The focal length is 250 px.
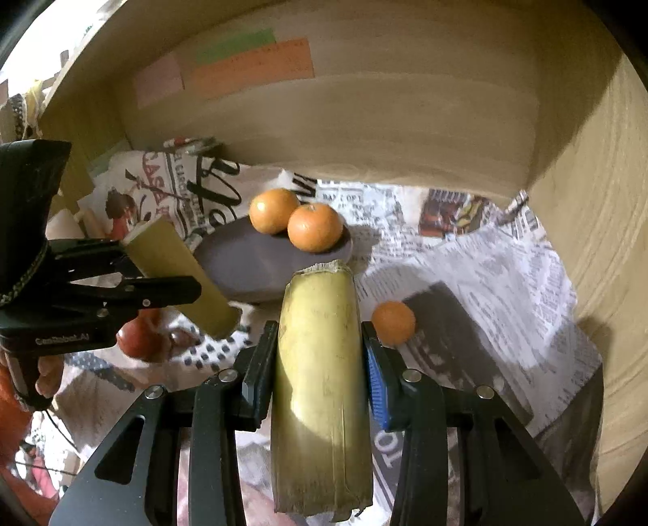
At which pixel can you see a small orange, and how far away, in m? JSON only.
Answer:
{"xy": [393, 323], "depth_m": 0.185}

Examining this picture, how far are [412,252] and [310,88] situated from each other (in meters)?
0.262

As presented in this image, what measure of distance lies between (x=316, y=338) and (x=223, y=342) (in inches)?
6.35

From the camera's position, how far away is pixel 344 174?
36.4cm

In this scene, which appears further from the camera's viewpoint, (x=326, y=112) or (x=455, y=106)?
(x=326, y=112)

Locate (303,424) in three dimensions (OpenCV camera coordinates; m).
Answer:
(-0.005, 0.053, 0.073)

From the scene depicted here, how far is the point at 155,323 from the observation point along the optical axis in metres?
0.242

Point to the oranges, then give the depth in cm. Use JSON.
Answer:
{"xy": [273, 211], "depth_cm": 29.7}

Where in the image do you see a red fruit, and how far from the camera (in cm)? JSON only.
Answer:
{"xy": [142, 336], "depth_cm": 19.3}

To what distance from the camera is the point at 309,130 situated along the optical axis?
0.329 m

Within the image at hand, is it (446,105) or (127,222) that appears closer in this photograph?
(446,105)

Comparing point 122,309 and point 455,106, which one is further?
point 455,106

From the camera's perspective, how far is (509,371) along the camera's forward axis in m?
0.155

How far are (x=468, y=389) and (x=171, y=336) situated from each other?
282mm

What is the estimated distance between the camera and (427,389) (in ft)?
0.225

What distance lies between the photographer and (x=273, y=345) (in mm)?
99

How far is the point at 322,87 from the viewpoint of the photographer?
0.910 feet

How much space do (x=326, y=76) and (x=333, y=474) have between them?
38.3cm

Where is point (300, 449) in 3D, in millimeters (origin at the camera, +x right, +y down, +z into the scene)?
(-5, 60, 67)

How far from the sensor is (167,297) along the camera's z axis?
5.25 inches
